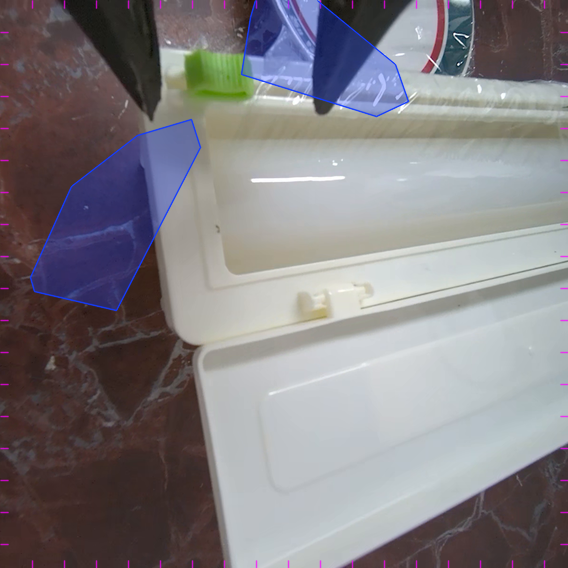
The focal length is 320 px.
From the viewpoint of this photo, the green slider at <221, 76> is 0.100 m away.
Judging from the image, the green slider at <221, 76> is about 0.022 m long.
